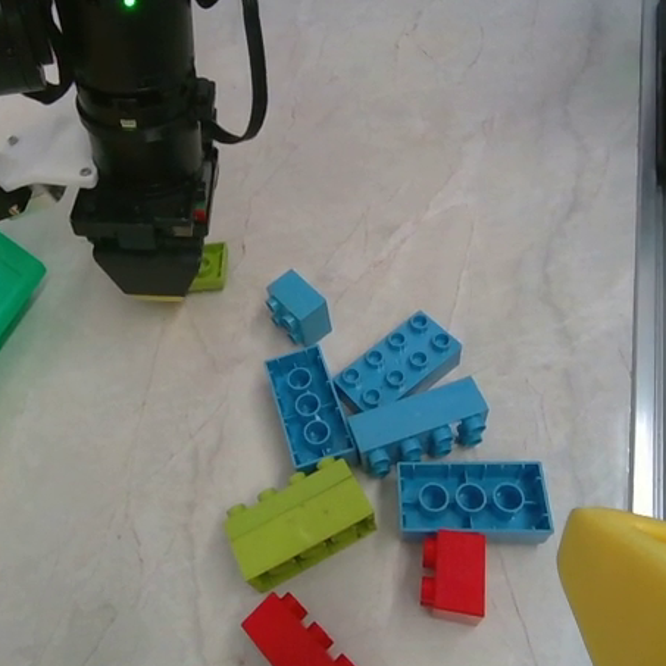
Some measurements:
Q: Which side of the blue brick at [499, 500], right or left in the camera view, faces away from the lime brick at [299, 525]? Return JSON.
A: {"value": "right"}
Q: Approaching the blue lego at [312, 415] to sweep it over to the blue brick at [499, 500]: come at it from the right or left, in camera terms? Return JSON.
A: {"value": "left"}
